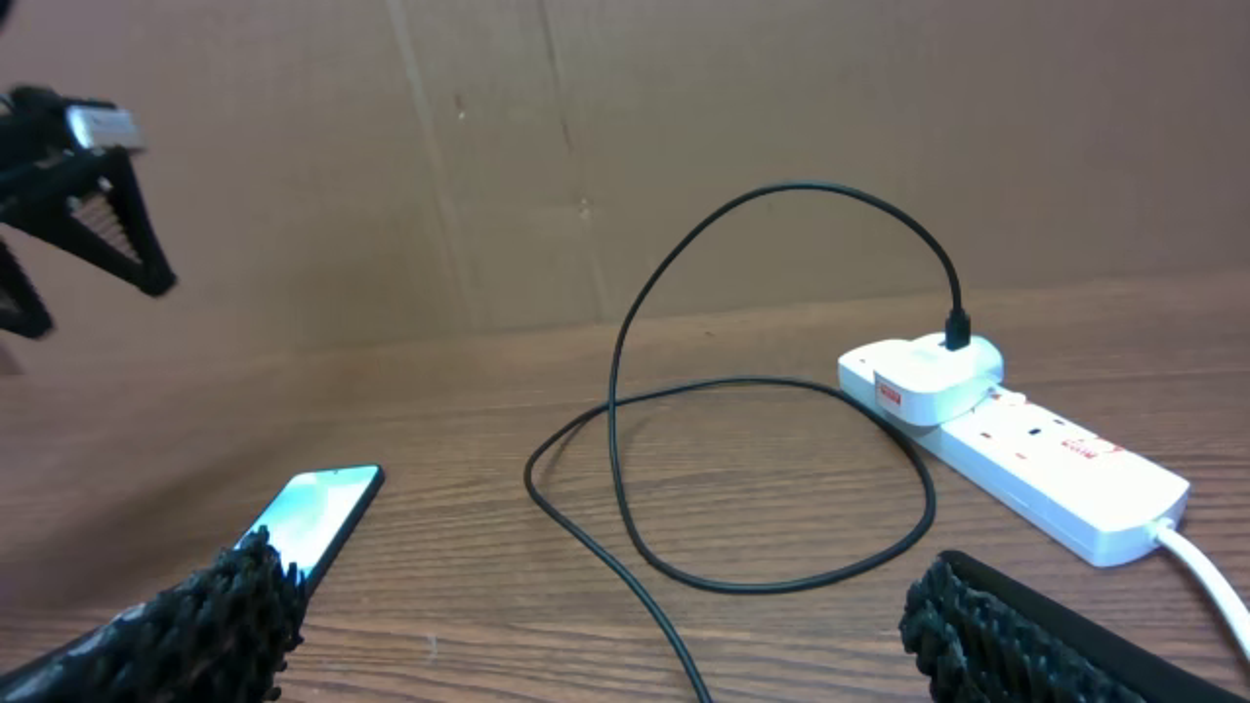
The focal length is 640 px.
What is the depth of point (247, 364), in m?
0.735
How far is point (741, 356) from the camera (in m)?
0.534
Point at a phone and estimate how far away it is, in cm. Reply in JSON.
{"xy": [315, 510], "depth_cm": 43.1}
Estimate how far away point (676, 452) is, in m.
0.430
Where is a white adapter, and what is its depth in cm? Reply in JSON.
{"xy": [1096, 495], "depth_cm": 29.6}
